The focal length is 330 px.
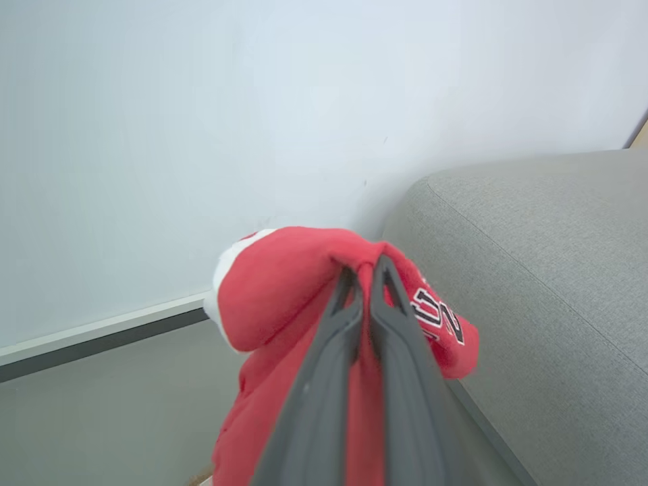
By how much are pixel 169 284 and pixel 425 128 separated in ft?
1.804

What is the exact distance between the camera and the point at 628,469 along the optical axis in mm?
303

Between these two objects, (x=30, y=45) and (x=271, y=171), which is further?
(x=271, y=171)

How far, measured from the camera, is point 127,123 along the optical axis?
406mm

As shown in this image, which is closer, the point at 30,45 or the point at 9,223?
the point at 30,45

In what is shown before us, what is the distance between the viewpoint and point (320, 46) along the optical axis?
0.447 meters

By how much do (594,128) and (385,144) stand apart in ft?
2.814

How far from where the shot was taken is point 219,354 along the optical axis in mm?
610

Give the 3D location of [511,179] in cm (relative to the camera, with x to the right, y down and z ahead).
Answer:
(32.1, -10.8, 53.0)

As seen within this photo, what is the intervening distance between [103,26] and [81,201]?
209 mm

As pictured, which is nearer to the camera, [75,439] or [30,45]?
[30,45]

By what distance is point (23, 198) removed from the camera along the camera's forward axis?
406 millimetres

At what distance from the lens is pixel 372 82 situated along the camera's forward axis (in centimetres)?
51.7

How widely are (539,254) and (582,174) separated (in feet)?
1.018

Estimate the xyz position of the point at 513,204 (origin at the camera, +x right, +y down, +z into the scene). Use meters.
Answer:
(0.291, -0.058, 0.477)

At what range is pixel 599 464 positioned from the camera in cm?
32.6

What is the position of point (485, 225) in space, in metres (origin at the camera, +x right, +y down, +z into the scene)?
(0.237, -0.026, 0.461)

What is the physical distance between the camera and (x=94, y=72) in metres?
0.361

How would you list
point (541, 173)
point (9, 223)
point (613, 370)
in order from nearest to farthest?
point (613, 370), point (9, 223), point (541, 173)

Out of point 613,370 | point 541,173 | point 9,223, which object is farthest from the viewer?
point 541,173

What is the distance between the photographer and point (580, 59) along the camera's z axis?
69.9cm

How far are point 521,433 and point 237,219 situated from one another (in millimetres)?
523

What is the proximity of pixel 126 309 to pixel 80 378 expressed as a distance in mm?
123
